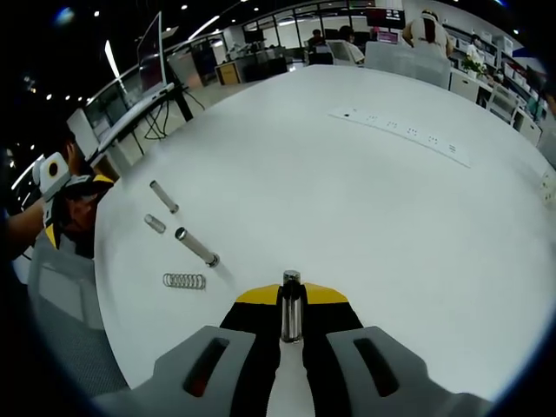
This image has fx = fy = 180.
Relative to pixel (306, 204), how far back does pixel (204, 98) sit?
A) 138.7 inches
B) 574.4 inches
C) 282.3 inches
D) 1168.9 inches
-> A)
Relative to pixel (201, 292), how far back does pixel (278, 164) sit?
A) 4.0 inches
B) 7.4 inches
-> A)
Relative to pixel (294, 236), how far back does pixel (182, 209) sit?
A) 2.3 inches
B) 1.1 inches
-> A)
